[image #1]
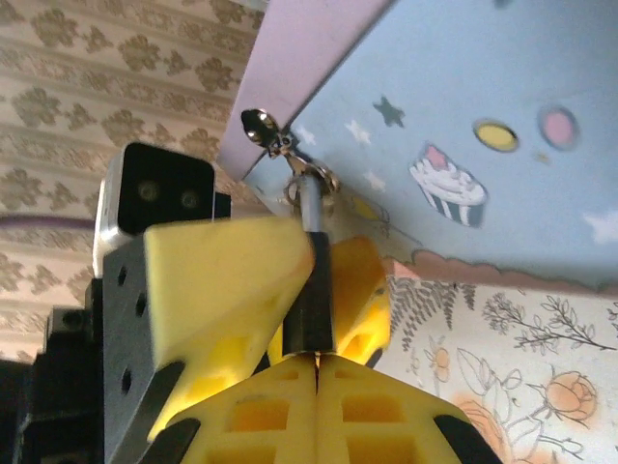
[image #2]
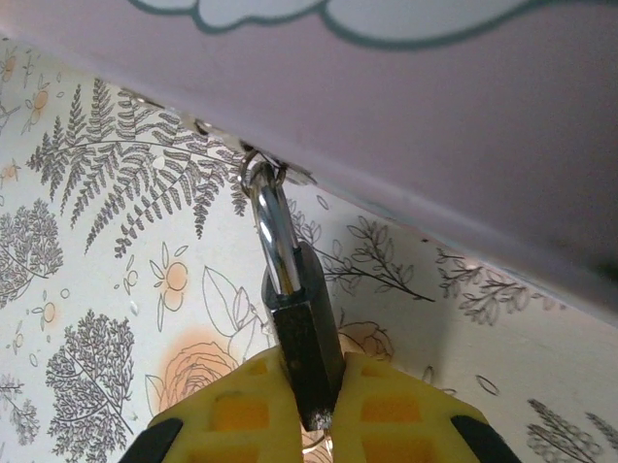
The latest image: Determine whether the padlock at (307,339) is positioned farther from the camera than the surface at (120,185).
No
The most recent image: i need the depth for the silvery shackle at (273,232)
Looks like 7.4 cm.
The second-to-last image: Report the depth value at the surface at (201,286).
The surface at (201,286) sits about 8.0 cm away.
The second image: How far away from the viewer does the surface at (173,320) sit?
Looks like 13.5 cm.
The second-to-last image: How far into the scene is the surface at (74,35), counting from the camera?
It's about 64.9 cm away.
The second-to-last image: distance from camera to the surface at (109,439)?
8.5 cm.
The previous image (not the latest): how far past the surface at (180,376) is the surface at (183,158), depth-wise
Depth difference is 8.9 cm.
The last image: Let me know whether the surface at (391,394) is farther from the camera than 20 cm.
No
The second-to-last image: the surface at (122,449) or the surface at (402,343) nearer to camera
It's the surface at (122,449).
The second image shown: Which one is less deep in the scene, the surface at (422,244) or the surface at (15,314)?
Closer: the surface at (422,244)
